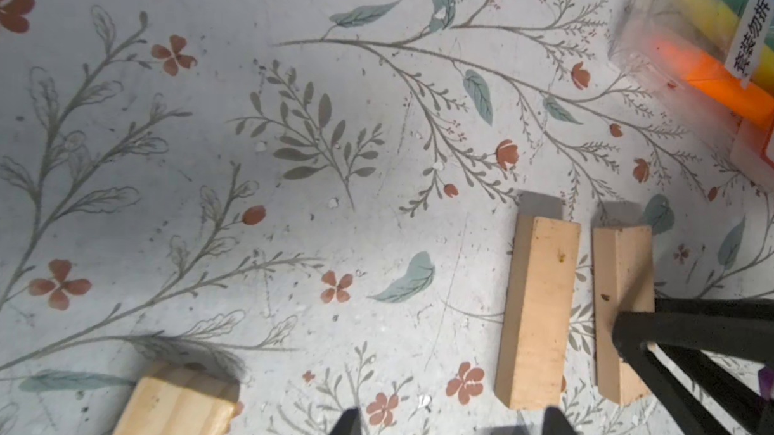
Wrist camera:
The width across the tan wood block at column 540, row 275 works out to twenty-eight millimetres.
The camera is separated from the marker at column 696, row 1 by two hundred six millimetres.
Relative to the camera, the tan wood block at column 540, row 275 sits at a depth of one hundred seventy-nine millimetres.
